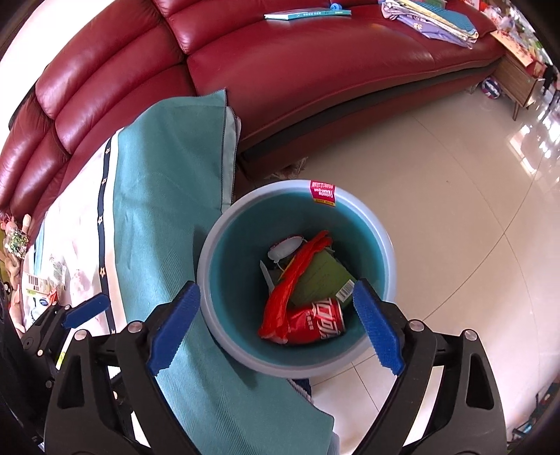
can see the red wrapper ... YES
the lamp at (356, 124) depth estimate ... not visible
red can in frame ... YES
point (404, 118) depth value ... 729 mm
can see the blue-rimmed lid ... NO
